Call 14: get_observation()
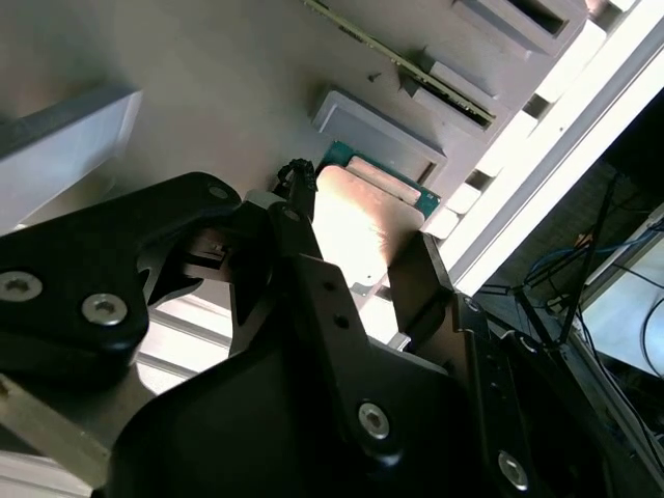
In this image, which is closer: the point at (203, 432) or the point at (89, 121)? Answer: point at (203, 432)
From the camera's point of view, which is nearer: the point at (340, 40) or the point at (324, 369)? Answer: point at (324, 369)
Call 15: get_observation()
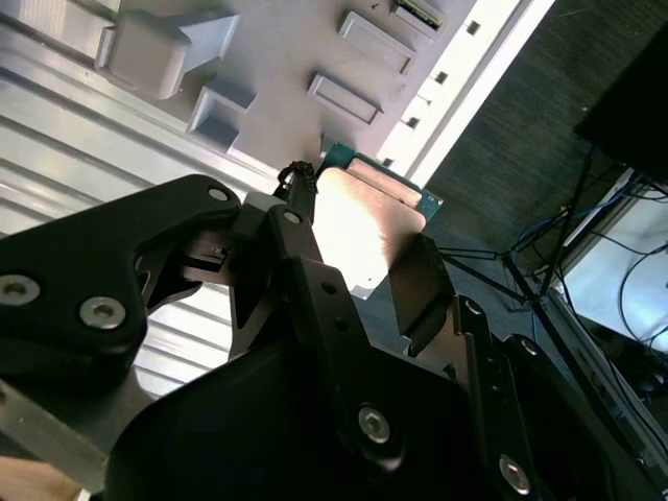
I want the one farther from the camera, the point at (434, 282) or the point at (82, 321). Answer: point at (434, 282)
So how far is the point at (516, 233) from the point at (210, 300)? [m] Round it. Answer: 1.19
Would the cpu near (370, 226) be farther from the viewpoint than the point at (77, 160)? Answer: no
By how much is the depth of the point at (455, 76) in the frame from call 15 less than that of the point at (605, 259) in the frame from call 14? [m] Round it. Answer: 0.65
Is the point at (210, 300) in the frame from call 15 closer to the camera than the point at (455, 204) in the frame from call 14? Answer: no
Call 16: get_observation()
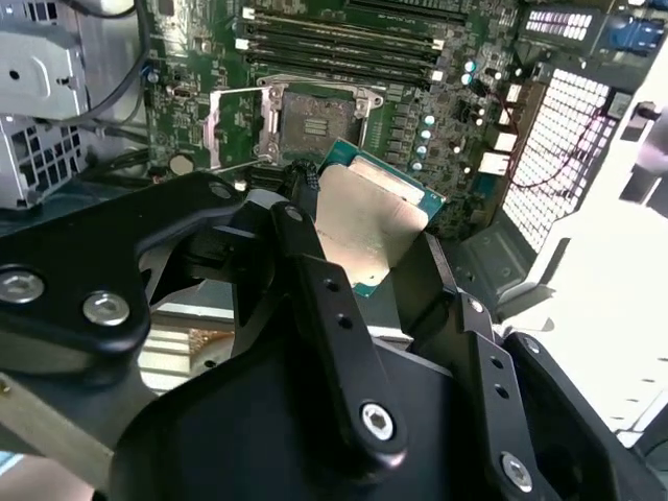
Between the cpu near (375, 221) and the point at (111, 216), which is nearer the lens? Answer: point at (111, 216)
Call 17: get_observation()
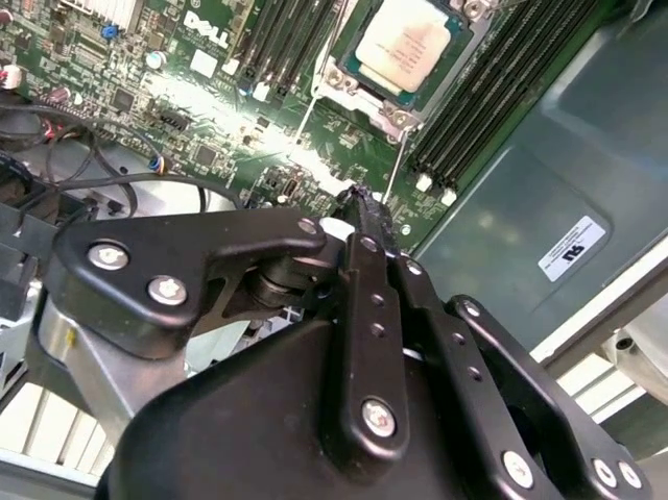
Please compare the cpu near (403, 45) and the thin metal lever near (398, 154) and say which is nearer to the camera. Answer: cpu
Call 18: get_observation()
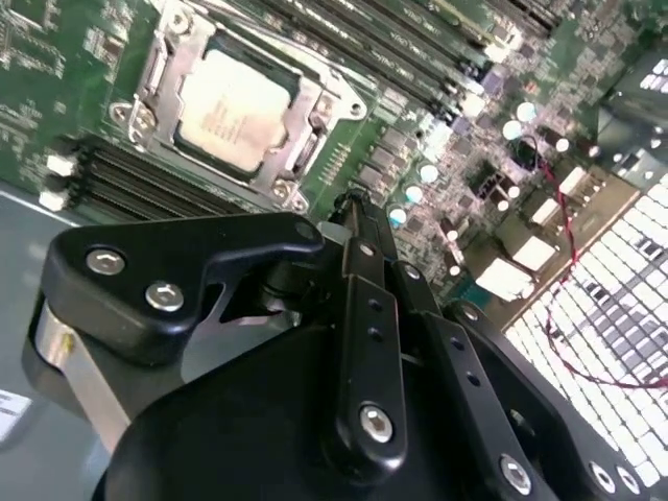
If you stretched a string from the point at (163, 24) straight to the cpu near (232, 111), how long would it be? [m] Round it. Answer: 0.04
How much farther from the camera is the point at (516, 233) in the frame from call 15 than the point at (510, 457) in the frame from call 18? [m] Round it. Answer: 1.29
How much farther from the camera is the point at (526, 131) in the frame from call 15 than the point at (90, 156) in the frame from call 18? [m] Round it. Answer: 0.99
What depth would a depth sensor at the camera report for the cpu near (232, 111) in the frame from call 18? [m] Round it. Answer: 0.18
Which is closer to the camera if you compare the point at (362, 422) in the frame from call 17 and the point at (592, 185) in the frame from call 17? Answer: point at (362, 422) in the frame from call 17
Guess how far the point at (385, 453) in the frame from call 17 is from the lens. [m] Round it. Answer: 0.06
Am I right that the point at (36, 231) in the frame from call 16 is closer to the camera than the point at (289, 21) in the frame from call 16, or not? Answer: yes
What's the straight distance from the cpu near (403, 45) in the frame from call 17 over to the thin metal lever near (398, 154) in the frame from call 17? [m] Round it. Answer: 0.07
